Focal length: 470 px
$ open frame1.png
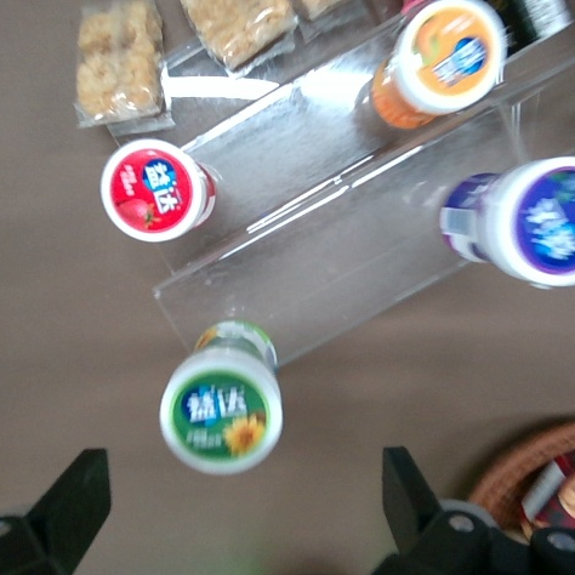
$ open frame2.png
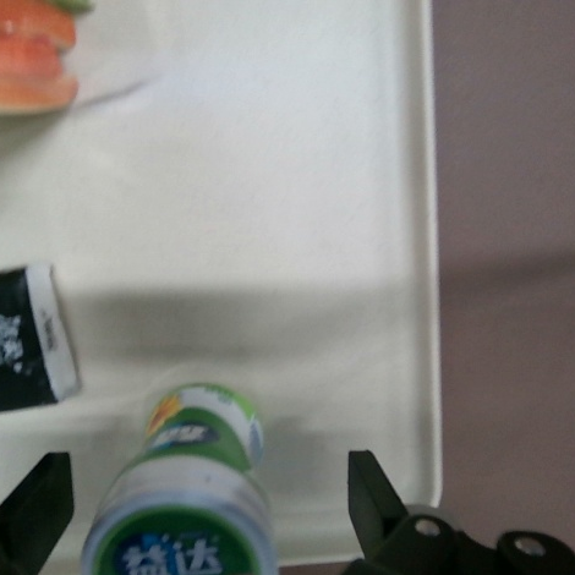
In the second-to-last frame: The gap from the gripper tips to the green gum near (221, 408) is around five centimetres.
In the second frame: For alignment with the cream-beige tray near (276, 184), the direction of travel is right.
